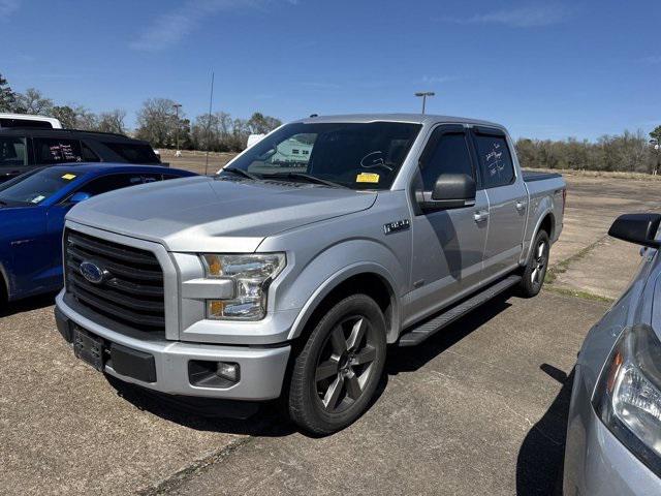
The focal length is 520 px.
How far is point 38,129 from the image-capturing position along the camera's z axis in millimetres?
8273

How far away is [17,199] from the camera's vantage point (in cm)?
523

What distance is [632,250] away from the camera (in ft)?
33.8

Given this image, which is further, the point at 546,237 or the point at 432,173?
the point at 546,237

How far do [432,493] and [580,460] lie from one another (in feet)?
3.66

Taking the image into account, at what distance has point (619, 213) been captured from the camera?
18.3m

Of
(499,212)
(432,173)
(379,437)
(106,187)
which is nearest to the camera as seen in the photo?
(379,437)

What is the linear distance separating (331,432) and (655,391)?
74.7 inches

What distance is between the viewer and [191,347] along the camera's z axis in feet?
8.28

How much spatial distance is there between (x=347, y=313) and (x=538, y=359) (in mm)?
2235

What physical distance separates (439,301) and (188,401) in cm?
200

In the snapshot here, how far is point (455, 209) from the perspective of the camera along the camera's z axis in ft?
12.8

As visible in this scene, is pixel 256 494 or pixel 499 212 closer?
pixel 256 494

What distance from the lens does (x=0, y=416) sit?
3119mm

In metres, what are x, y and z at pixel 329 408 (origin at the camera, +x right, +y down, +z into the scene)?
(0.00, 0.93, 3.03)

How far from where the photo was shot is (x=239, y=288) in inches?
98.5

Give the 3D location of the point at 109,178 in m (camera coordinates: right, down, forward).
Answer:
(-2.38, -0.75, 5.66)

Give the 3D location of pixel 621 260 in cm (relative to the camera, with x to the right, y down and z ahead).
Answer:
(504, 22, 909)

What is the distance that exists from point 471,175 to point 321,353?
2.21 metres

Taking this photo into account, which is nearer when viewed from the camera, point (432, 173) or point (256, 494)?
point (256, 494)

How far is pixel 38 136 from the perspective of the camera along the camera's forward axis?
26.7ft

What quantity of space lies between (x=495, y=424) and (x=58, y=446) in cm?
254

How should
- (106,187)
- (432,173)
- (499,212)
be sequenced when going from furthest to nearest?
(106,187), (499,212), (432,173)
